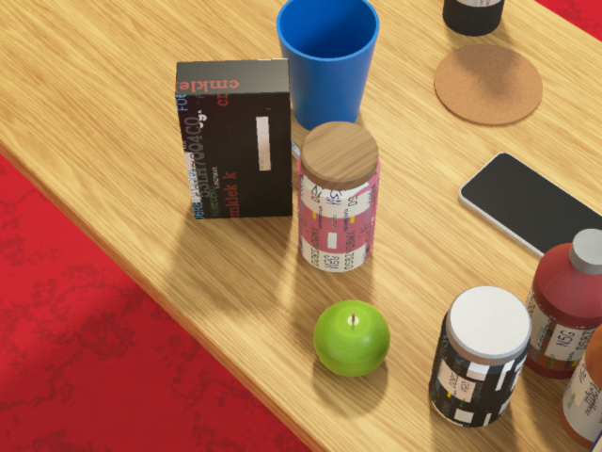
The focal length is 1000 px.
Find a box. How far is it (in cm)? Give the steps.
Pixel: (236, 137)
Opposite edges: (183, 140), (291, 137)
Apparent span = sqrt((291 - 183)^2 + (140 - 137)^2) = 108 px
Physical span: about 8.6 cm
Distance = focal length * physical span / apparent span = 1000 * 8.6 / 108 = 79.6 cm
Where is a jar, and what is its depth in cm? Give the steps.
Pixel: (338, 196)
Opposite edges: (297, 196), (377, 196)
Apparent span = 377 - 297 = 80 px
Physical span: about 6.3 cm
Distance = focal length * physical span / apparent span = 1000 * 6.3 / 80 = 78.8 cm
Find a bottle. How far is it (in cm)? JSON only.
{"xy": [564, 305], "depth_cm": 71.1}
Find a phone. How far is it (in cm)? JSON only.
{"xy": [526, 204], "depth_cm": 87.8}
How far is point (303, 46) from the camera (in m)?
0.93
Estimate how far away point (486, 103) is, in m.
0.95
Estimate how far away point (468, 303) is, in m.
0.70
